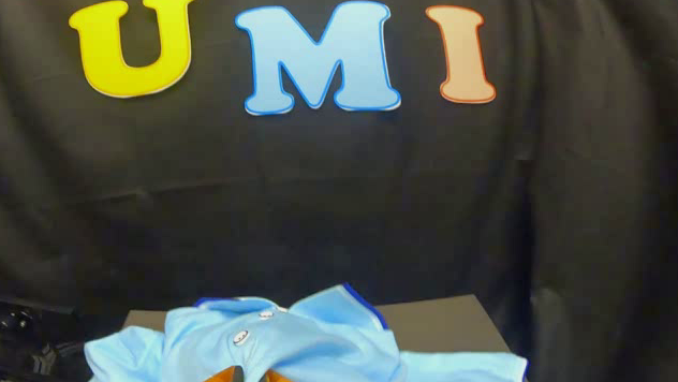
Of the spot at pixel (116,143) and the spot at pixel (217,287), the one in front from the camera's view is the spot at pixel (116,143).
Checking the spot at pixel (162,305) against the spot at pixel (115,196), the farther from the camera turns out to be the spot at pixel (162,305).
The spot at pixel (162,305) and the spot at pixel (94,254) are 0.267 m apart.
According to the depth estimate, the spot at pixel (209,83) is 0.749 m from the camera.
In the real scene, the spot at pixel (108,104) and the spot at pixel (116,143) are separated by 0.116 m, point to point.
